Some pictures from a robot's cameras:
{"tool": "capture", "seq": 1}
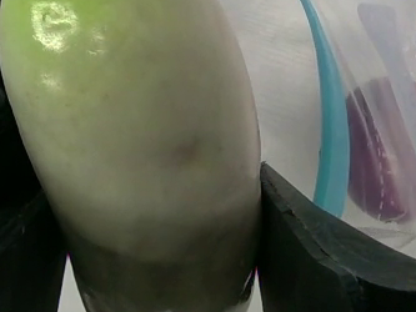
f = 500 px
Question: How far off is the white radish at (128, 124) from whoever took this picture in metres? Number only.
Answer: 0.094

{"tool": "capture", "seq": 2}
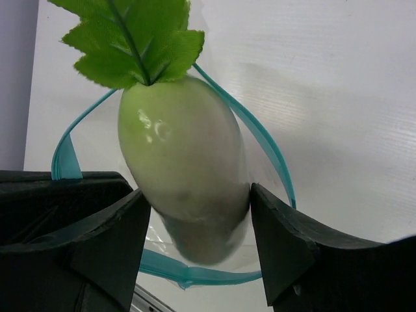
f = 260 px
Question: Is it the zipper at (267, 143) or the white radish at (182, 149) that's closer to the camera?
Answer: white radish

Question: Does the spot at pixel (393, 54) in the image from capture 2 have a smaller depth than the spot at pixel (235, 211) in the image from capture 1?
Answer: no

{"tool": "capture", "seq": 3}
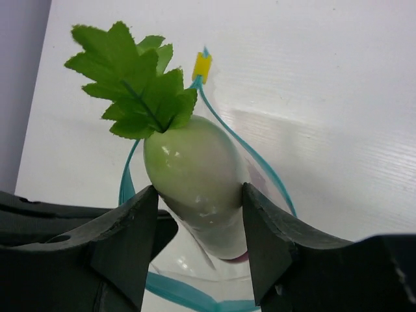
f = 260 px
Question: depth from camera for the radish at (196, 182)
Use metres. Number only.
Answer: 0.128

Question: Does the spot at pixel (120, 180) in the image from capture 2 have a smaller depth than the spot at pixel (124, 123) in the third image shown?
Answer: no

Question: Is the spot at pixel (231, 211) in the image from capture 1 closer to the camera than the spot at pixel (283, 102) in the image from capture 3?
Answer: yes

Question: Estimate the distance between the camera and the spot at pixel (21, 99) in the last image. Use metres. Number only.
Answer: 0.544

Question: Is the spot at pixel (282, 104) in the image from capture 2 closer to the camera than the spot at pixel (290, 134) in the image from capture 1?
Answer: yes

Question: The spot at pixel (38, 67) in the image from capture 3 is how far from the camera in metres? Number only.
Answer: 0.551

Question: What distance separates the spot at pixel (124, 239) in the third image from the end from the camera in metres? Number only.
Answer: 0.108

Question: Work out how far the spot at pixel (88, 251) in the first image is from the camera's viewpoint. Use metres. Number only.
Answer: 0.115

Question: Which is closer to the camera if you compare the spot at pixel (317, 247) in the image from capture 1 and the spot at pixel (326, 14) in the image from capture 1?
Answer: spot at pixel (317, 247) in the image from capture 1

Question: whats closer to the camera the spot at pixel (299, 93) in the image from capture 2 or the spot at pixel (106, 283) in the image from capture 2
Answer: spot at pixel (106, 283) in the image from capture 2

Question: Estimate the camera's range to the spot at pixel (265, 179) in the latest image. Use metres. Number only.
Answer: 0.313

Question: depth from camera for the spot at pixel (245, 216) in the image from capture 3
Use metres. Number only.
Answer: 0.139

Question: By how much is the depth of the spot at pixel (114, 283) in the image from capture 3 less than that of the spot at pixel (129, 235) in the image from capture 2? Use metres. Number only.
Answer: 0.030

